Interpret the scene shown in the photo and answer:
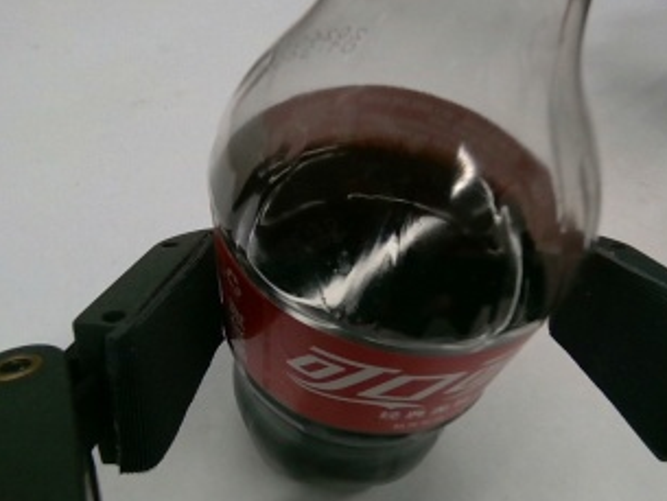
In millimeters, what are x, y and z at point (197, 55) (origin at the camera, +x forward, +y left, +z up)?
(269, 76, 109)

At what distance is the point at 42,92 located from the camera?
234 mm

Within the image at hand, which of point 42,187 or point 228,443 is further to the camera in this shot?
point 42,187

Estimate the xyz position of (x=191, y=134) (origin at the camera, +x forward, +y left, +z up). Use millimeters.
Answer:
(228, 67, 55)

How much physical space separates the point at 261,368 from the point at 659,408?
68 mm

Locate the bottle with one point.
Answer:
[390, 265]

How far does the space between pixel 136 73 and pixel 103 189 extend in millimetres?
86

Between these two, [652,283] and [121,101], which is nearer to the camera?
[652,283]

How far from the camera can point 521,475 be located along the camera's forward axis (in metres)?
0.147

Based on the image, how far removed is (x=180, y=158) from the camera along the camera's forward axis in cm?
21.7

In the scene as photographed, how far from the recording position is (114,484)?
0.438ft

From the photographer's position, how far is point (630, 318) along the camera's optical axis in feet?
0.266

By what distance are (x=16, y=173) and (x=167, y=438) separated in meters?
0.170

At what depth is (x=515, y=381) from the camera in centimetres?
16.6

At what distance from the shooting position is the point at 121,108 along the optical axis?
0.767ft

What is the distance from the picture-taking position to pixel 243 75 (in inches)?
10.33

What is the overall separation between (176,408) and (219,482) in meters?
0.068

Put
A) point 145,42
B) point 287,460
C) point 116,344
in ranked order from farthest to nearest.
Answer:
point 145,42, point 287,460, point 116,344
